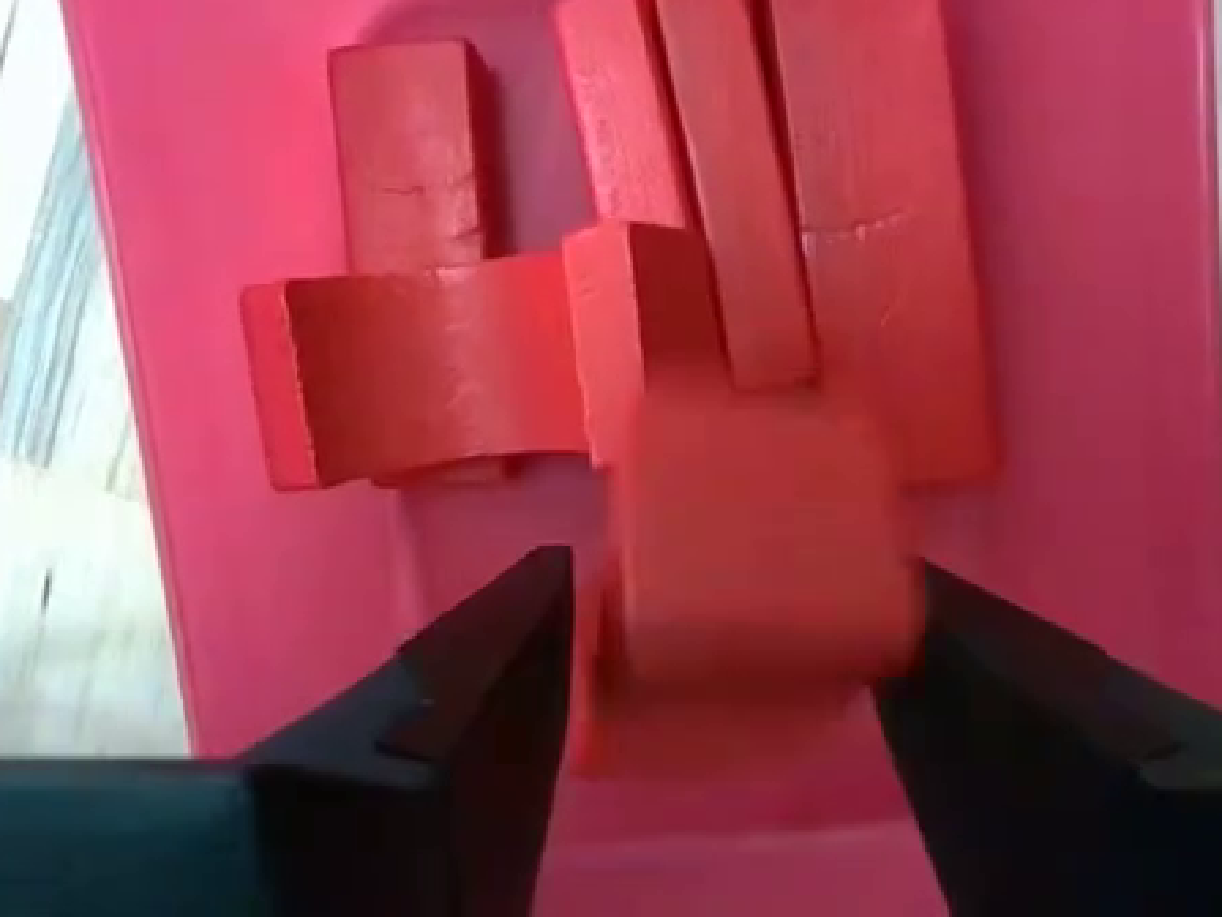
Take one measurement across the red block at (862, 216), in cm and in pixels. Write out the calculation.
True size ~ 2.7 cm
Endpoints: (800, 224), (965, 203)
Size in pixels = sqrt((965 - 800)**2 + (224 - 203)**2) = 166 px
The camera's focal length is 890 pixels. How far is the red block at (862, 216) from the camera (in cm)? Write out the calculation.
Depth = focal length * true size / size in pixels = 890 * 2.7 / 166 = 14.5 cm
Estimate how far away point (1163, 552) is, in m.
0.165
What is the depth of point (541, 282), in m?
0.124
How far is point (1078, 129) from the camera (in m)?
0.156
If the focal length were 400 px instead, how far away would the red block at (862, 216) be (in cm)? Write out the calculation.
Depth = focal length * true size / size in pixels = 400 * 2.7 / 166 = 6.5 cm
